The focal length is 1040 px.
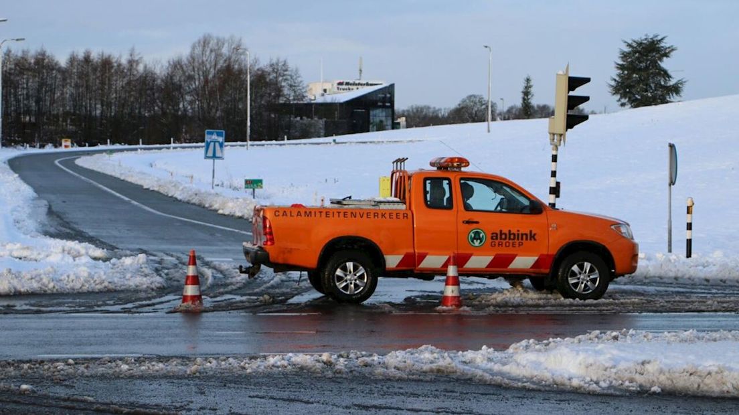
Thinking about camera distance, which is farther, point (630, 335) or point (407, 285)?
point (407, 285)

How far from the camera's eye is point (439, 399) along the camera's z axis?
7656 mm

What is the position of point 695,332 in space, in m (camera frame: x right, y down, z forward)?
(3.27, 1.25, 10.41)

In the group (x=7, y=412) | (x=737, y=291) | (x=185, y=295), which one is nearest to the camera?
(x=7, y=412)

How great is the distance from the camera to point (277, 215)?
13.8m

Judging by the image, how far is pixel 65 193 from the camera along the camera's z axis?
37281mm

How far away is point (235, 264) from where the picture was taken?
60.4 feet

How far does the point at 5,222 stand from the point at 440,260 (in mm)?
13756

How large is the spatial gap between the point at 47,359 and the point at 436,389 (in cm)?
350

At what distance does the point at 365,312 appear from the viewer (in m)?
13.1

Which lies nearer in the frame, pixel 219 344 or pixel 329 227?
pixel 219 344

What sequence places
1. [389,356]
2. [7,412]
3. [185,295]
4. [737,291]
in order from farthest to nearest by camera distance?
[737,291] > [185,295] > [389,356] > [7,412]

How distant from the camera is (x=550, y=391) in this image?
802 cm

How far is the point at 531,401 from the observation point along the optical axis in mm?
7684

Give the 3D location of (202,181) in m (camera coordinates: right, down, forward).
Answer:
(-7.72, -1.22, 48.00)

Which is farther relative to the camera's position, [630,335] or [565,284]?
[565,284]

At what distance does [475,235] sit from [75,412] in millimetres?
8087

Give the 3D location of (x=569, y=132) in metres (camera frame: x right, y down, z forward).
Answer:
(13.51, -5.05, 70.25)

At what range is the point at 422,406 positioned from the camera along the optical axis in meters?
7.44

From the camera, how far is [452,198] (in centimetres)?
1439

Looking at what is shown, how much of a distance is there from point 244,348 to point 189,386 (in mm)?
1935

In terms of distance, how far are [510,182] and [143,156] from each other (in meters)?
63.8

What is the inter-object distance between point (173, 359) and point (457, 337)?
10.6ft
